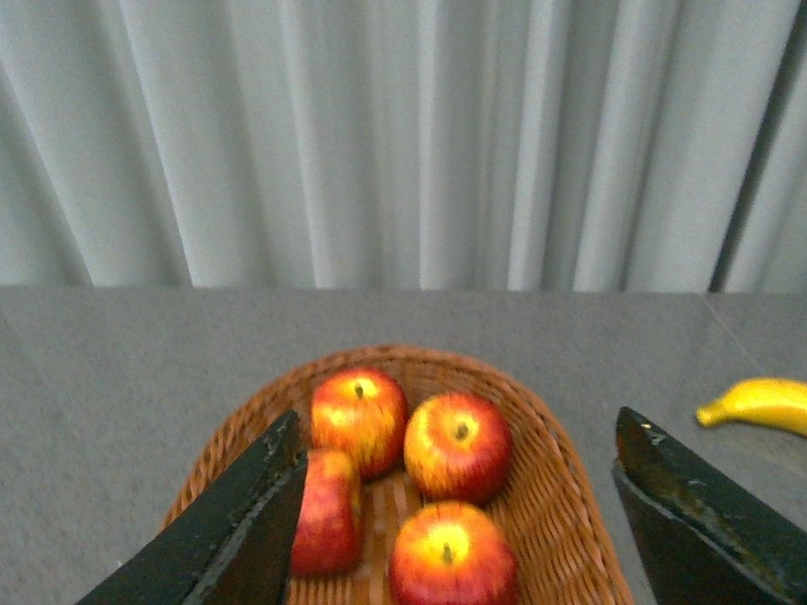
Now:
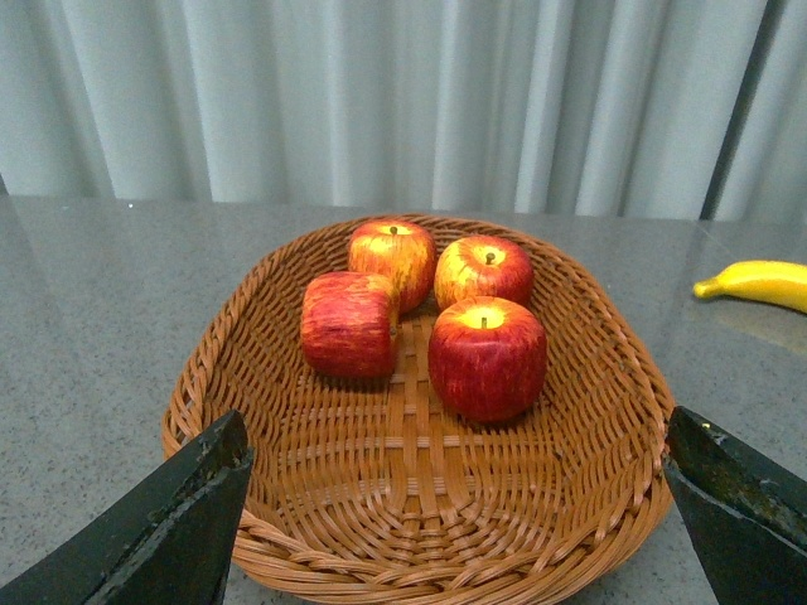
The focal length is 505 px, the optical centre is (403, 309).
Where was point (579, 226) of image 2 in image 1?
[576, 309]
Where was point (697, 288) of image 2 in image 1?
[701, 414]
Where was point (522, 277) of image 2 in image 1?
[496, 458]
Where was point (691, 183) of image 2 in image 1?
[697, 257]
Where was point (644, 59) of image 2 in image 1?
[642, 134]
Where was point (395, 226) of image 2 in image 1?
[360, 381]
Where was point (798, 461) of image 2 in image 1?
out of view
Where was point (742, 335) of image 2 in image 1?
[749, 481]
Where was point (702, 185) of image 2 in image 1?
[709, 259]
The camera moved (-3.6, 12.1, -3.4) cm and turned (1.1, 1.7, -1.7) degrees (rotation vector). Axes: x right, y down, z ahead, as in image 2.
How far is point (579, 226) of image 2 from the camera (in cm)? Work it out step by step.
In image 1: (576, 309)
Lens distortion: small
Corrected for the turn = (576, 309) rotated by (-1.1, -1.7, 1.7) degrees = (559, 324)
Disparity in y = 324 - 226 = 98 px
Pixels from centre = 324 - 309 = 15 px
Depth = (focal length * move down - pixels from centre * move ahead) / disparity = (505 * 12.1 - 15 * (-3.4)) / 98 = (6110.5 - (-51)) / 98 = 6161.5 / 98 = 62.9 cm
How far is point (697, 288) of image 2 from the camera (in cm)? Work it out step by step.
In image 1: (701, 414)
Lens distortion: small
Corrected for the turn = (701, 414) rotated by (-1.1, -1.7, 1.7) degrees = (679, 431)
Disparity in y = 431 - 288 = 143 px
Pixels from centre = 431 - 309 = 122 px
Depth = (focal length * move down - pixels from centre * move ahead) / disparity = (505 * 12.1 - 122 * (-3.4)) / 143 = (6110.5 - (-414.8)) / 143 = 6525.3 / 143 = 45.6 cm
